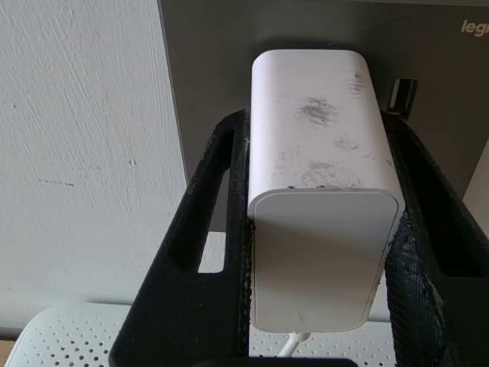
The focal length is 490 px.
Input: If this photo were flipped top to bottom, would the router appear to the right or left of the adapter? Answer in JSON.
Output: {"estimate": "left"}
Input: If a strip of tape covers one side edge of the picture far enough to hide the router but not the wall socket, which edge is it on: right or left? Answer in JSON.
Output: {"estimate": "left"}
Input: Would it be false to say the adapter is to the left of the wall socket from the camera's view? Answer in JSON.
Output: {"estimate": "no"}
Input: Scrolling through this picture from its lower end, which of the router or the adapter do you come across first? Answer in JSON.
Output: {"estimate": "the router"}
